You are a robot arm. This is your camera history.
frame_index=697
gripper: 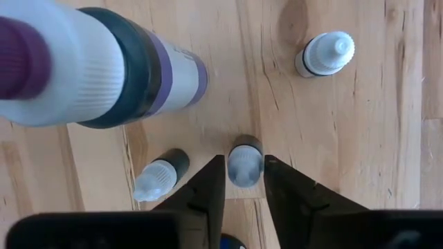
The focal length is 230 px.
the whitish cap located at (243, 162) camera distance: 10 centimetres.
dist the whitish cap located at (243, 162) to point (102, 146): 10 centimetres.
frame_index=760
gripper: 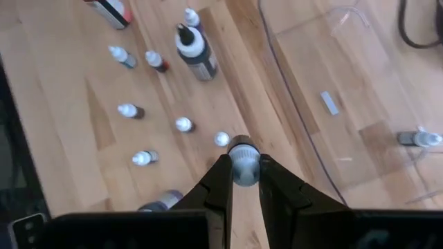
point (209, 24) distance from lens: 32 centimetres.
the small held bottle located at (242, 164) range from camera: 10 centimetres.
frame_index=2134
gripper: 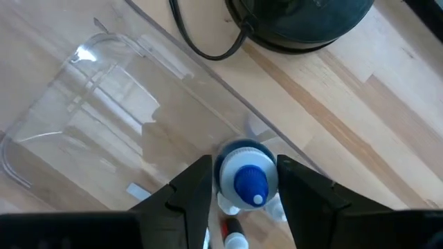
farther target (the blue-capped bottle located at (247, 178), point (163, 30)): Point (163, 30).
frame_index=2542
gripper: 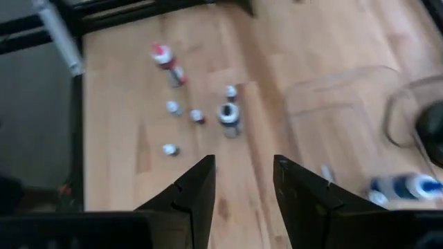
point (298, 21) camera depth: 47 centimetres.
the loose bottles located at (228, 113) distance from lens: 33 centimetres.
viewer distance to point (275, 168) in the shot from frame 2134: 10 centimetres.
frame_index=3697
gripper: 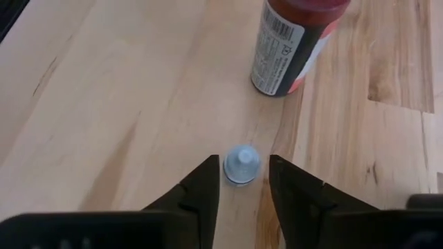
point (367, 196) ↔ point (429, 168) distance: 4 centimetres.
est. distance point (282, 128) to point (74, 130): 13 centimetres.
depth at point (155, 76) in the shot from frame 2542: 47 centimetres.
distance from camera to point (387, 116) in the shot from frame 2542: 39 centimetres.
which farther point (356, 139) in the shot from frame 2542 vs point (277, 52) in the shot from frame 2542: Point (277, 52) in the shot from frame 2542.
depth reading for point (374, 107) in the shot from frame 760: 29 centimetres.
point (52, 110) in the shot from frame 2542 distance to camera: 47 centimetres.
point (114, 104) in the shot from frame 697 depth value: 6 centimetres.
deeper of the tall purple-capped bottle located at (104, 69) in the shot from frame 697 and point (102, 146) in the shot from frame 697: Point (102, 146) in the shot from frame 697.
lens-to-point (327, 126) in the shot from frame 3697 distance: 15 centimetres.
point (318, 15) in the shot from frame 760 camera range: 31 centimetres.
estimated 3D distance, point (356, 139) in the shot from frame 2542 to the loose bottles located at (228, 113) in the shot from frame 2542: 23 centimetres.
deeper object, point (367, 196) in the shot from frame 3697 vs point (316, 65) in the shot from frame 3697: Point (316, 65) in the shot from frame 3697.
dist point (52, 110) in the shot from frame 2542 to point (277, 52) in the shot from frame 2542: 49 centimetres.
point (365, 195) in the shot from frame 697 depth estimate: 13 centimetres.
